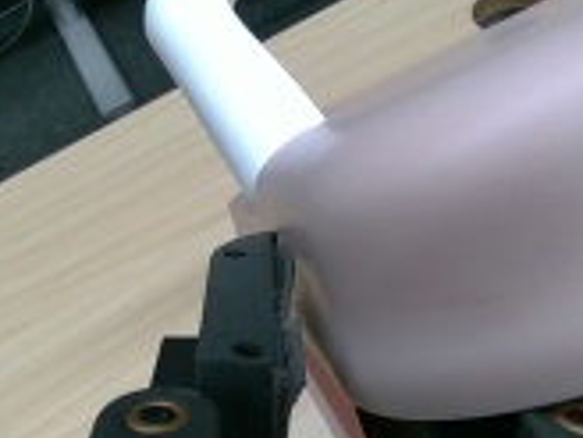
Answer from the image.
Operator: depth check: point 126,219 vs point 545,211, which is farther
Format: JSON
Robot: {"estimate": "point 126,219"}
Operator: Would point 403,211 be more than 30 millimetres from the camera in this shot? Format: JSON
Robot: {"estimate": true}
Operator: Quick one: depth of point 556,365? I need it in mm. Format: JSON
Robot: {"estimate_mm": 75}
Operator: Can you tell if point 510,151 is closer to the camera than point 168,268? Format: JSON
Robot: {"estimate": true}
Operator: How far off is point 136,325 from whoever took this picture? I need it in mm. Format: JSON
Robot: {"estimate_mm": 372}
Operator: I want to know how far point 126,219 is from point 556,365. I need it in mm. Format: JSON
Robot: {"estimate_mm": 366}
